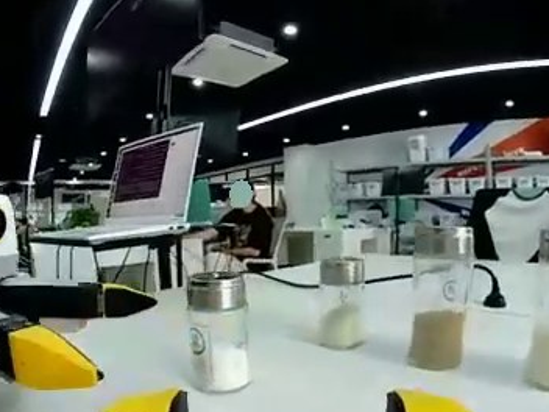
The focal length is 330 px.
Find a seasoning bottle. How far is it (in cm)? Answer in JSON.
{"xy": [216, 294], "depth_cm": 21.8}
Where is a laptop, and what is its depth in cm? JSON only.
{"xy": [156, 167], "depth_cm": 75.5}
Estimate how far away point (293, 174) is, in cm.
574.5
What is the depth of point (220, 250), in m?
2.434
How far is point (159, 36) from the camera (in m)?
0.594
